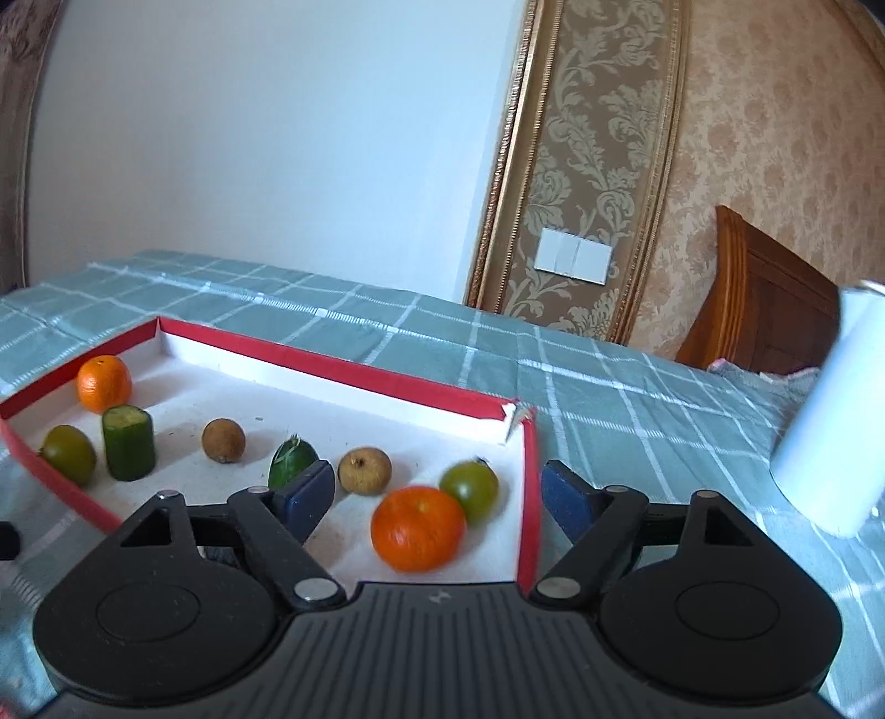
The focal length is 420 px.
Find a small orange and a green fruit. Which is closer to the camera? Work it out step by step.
Small orange: pixel (418, 529), depth ~ 17.1 cm
Green fruit: pixel (470, 491), depth ~ 20.7 cm
Depths: 17.1 < 20.7
Closer to the camera: small orange
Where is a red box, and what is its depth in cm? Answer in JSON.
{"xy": [343, 369], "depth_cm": 29.6}
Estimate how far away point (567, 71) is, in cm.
65.3
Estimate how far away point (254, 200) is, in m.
0.775
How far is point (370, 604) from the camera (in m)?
0.053
